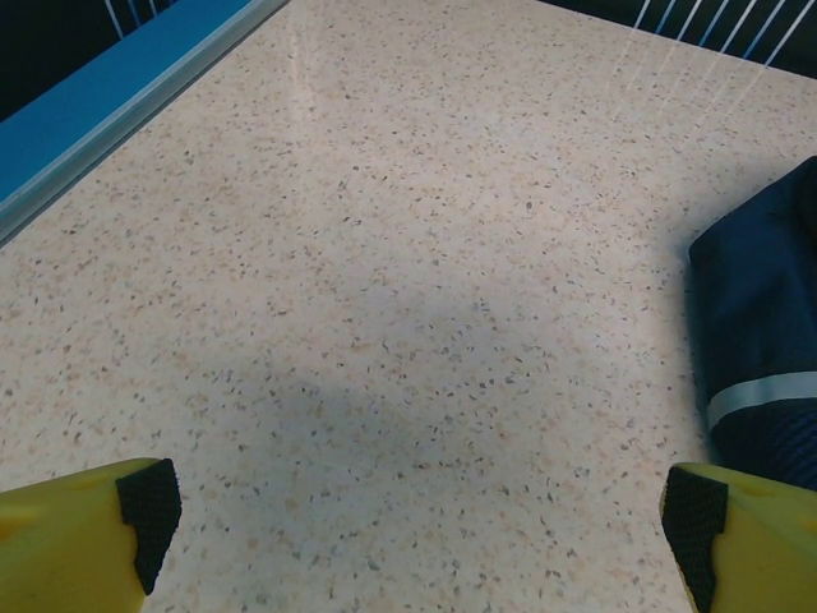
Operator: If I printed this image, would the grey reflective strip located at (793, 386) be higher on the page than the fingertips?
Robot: Yes.
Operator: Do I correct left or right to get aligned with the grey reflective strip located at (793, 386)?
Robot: Right, I think.
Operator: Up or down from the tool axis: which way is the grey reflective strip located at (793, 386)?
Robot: The gripper should go down.
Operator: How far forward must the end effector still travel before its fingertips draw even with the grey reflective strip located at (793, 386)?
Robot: Estimated 8.0 centimetres.
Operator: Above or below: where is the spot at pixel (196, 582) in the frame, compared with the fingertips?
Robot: In the frame, the spot at pixel (196, 582) is below the fingertips.
